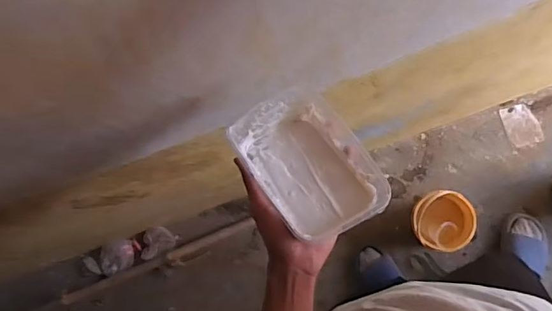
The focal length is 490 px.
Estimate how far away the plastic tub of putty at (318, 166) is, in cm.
56.0
